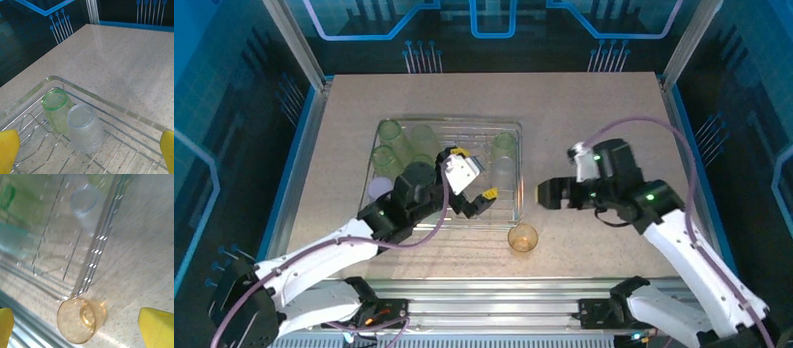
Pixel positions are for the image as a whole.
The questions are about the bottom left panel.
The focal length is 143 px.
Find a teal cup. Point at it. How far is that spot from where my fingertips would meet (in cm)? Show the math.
Where the fingertips would meet: at (75, 315), depth ~ 9.3 cm
Teal cup: at (7, 237), depth ~ 32.2 cm
Forward = object depth - fingertip depth = 32.2 - 9.3 = 22.9 cm
Right of the fingertips ~ -15.1 cm
Down from the fingertips ~ -9.1 cm
Straight-line distance = sqrt(forward**2 + right**2 + down**2) = sqrt(22.9**2 + (-15.1)**2 + (-9.1)**2) = 28.9 cm
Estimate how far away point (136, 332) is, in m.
0.25
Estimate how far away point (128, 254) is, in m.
0.28
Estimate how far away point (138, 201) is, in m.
0.29
